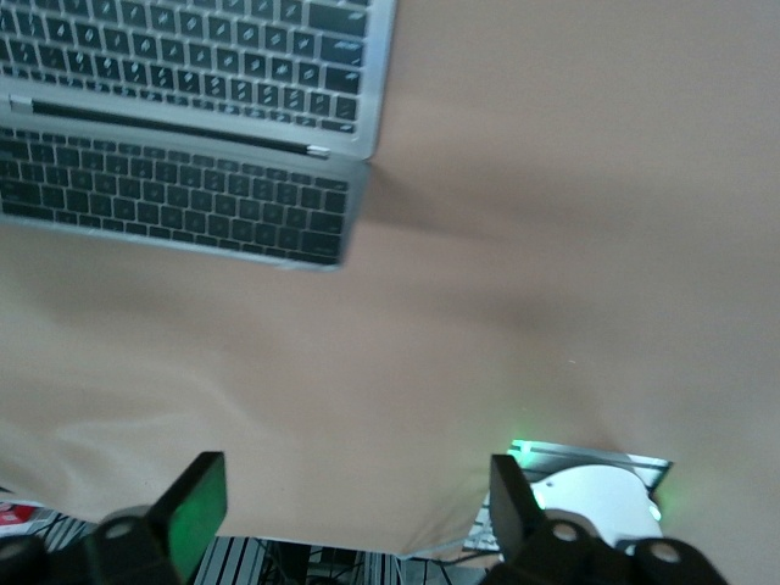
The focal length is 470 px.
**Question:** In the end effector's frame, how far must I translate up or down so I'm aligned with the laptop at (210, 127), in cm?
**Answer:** It's 16.2 cm up in the gripper's frame.

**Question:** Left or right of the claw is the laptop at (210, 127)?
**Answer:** Left!

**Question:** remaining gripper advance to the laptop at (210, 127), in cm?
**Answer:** 21.1 cm along the approach axis.

